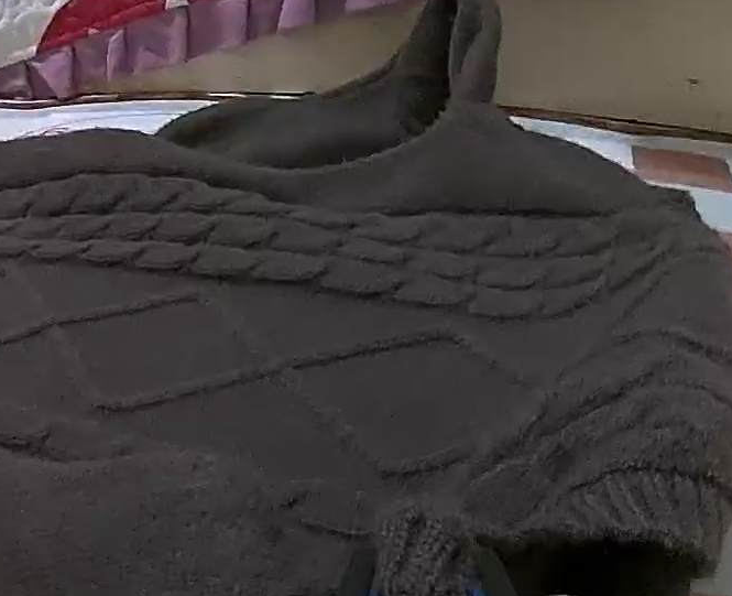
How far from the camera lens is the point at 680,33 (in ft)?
1.790

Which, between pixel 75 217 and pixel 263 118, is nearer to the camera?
pixel 75 217

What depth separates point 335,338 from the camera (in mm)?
332

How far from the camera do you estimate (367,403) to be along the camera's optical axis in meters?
0.297

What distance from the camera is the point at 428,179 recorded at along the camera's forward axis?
41.5 cm

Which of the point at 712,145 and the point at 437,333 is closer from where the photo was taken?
the point at 437,333

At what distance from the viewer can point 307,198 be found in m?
0.426

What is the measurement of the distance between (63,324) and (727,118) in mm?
480

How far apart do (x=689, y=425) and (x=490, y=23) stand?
1.108ft

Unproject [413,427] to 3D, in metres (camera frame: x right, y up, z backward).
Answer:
(0.016, -0.045, -0.283)

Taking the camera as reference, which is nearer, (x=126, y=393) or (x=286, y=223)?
(x=126, y=393)

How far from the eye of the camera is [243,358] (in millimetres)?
323

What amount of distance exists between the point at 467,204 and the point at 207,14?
336 mm

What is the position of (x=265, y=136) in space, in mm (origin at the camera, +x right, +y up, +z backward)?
(-60, 97, -490)

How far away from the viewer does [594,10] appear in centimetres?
55.2

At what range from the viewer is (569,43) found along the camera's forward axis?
57.1cm

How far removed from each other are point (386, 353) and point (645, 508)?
16.7cm

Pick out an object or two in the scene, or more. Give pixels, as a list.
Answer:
- dark brown cable-knit sweater (163, 370)
